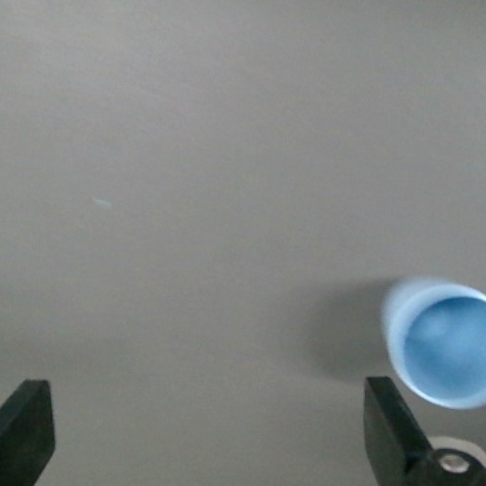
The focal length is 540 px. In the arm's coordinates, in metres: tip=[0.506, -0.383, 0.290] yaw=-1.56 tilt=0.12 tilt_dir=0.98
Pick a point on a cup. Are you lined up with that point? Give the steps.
Cup: pixel (452, 339)
Where the gripper would land: (265, 275)
Gap right in the picture ≈ 0.152 m
Gap up in the picture ≈ -0.052 m
Picture right, in the arm's axes = (cos(yaw), sin(yaw)) = (cos(-1.56), sin(-1.56)) = (0.011, -1.000)
Picture up, in the arm's axes = (-sin(yaw), cos(yaw)) = (1.000, 0.011)
Move = gap right × picture right + gap up × picture up = 0.152 × (0.011, -1.000) + (-0.052) × (1.000, 0.011) = (-0.050, -0.153) m
Target = tip + move = (0.506, -0.383) + (-0.050, -0.153) = (0.456, -0.536) m
Length of the move = √((-0.050)² + (-0.153)²) = 0.161 m
Lined up (within 0.02 m)? 0.161 ≥ 0.02, so no
